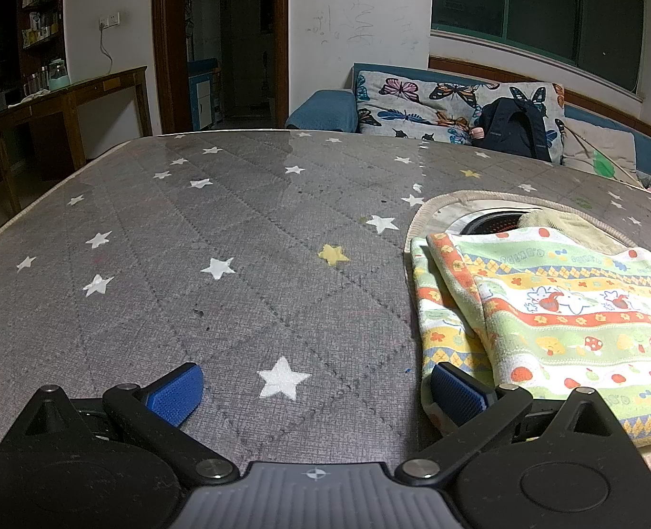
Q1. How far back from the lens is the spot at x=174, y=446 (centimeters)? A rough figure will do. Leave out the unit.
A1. 6

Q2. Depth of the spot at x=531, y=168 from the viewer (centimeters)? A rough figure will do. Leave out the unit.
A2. 43

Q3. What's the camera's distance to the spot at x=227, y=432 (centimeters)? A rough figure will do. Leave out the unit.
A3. 13

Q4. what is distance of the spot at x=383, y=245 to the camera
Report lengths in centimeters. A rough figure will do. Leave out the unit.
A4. 24

